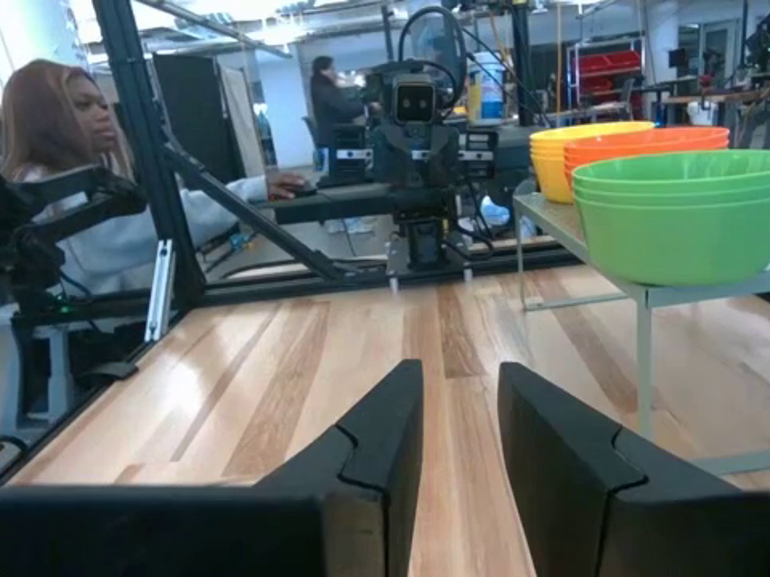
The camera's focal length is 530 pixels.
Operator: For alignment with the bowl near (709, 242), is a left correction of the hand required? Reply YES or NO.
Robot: NO
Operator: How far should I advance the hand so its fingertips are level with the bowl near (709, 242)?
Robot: Roughly 0.156 meters.
